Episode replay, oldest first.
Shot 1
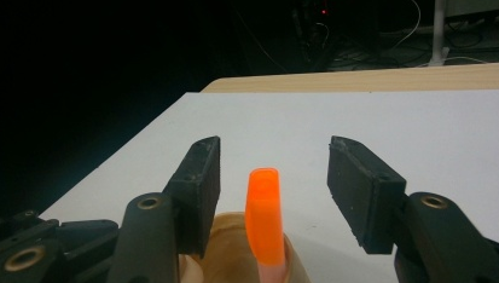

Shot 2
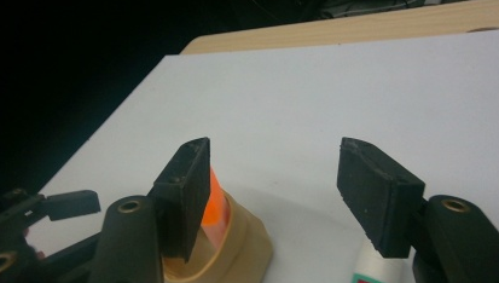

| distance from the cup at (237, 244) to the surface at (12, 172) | 918 mm |
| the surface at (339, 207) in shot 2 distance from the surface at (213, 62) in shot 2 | 351 mm |
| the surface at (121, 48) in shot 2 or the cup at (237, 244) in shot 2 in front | The cup at (237, 244) in shot 2 |
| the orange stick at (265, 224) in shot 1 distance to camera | 112 mm |
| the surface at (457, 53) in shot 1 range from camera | 1334 mm |
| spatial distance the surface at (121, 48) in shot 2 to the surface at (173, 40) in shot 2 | 289 mm |
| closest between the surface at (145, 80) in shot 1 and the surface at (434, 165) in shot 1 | The surface at (434, 165) in shot 1 |
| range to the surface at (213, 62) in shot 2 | 469 mm |
